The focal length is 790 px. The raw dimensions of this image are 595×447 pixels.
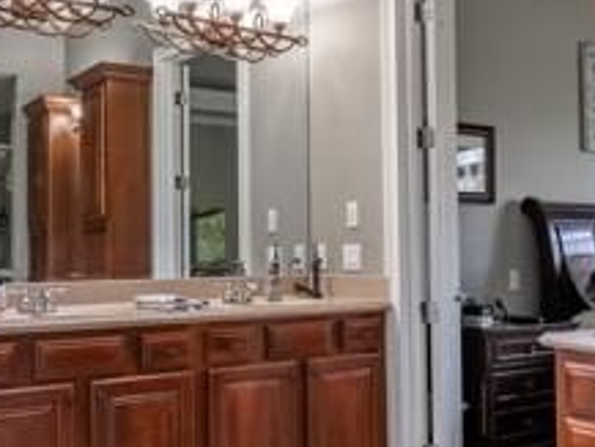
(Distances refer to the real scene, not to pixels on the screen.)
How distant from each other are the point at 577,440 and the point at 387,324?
1.34m

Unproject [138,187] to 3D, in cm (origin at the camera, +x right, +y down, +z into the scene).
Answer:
(-70, -15, 338)

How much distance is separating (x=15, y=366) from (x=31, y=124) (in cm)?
108

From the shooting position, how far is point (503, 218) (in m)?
4.62

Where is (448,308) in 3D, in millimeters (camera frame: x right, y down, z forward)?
(654, 382, 3571)

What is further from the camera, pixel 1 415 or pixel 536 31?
pixel 536 31

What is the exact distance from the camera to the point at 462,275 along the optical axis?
175 inches

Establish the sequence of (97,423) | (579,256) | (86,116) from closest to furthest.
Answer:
(97,423), (86,116), (579,256)

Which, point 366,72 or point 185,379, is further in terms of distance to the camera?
point 366,72

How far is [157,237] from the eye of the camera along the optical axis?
341cm

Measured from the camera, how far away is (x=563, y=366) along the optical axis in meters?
2.16

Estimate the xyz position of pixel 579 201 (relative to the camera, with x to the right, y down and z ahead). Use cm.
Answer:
(166, -12, 493)

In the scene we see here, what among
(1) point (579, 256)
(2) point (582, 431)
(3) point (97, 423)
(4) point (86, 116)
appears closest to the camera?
(2) point (582, 431)

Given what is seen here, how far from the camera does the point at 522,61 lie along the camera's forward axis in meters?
4.80

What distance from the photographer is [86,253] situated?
3.17m

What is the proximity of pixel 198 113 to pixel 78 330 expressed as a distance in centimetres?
139

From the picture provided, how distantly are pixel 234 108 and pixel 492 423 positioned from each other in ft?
6.55

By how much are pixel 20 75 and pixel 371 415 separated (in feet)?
6.56

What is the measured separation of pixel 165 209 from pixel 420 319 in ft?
3.94

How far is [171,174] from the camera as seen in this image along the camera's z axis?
349 cm

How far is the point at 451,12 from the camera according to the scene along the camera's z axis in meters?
3.80

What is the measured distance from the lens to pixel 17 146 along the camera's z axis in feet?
9.99

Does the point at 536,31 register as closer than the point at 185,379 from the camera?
No
